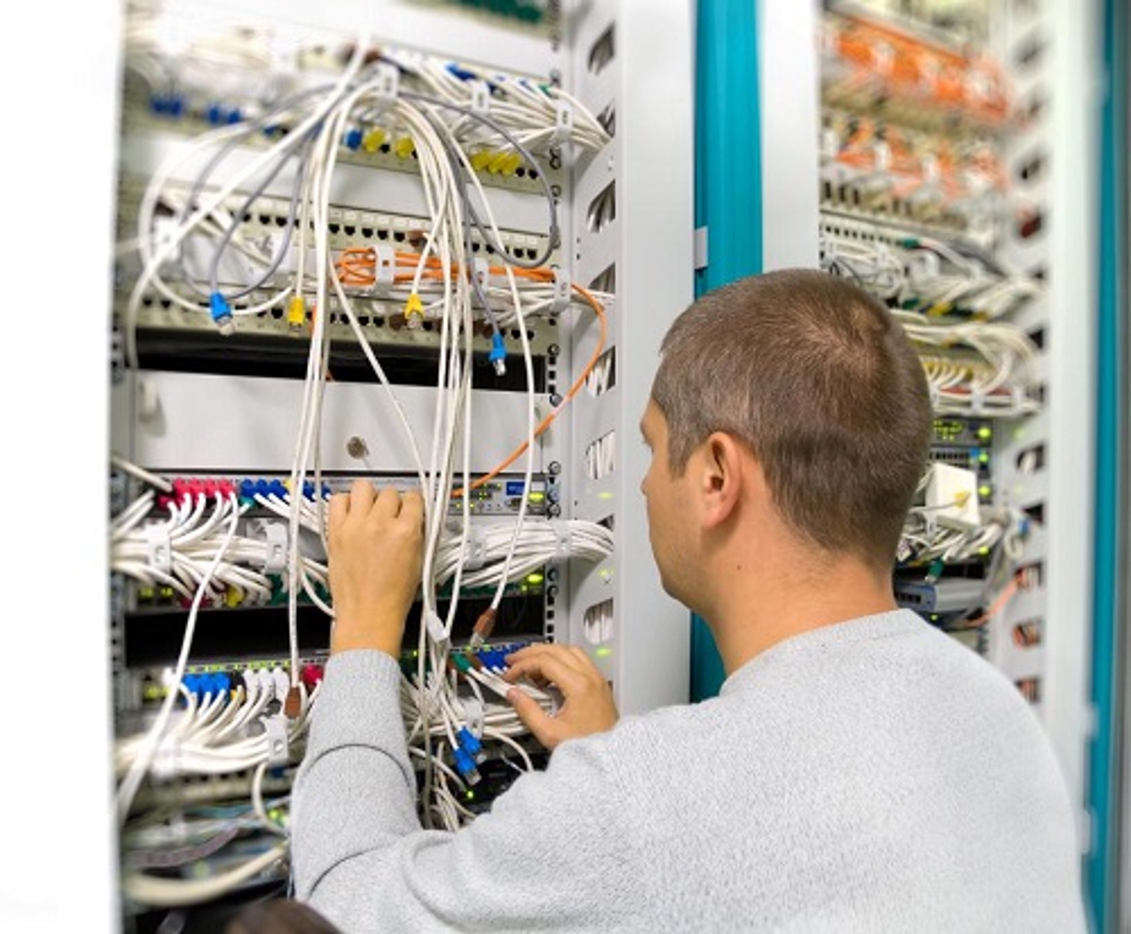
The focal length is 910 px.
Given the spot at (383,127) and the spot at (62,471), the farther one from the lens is the spot at (383,127).
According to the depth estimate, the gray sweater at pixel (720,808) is 692 millimetres from the camera.
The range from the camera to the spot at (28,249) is 791 millimetres.
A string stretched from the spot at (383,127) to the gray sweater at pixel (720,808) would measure 804 millimetres.
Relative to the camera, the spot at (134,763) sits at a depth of 879 millimetres.
